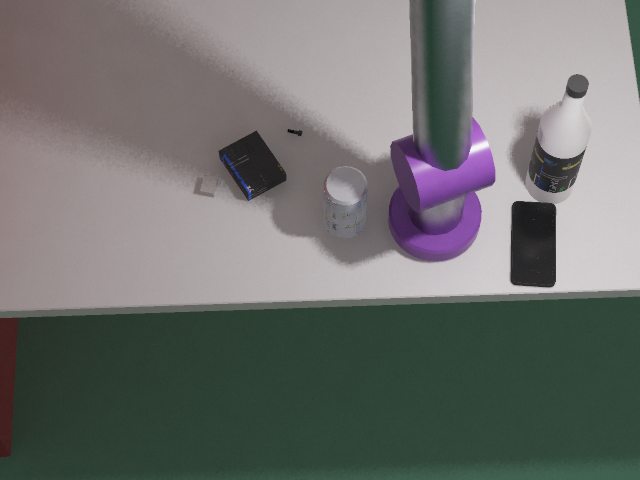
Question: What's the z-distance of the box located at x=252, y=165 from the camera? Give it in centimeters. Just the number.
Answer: 241

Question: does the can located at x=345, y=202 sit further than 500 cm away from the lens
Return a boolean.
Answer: false

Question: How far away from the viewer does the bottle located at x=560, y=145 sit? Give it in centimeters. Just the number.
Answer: 224

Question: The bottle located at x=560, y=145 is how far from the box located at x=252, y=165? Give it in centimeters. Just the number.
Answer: 49

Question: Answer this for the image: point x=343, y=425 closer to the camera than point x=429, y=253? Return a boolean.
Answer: false

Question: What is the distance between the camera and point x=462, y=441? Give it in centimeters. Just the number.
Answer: 295

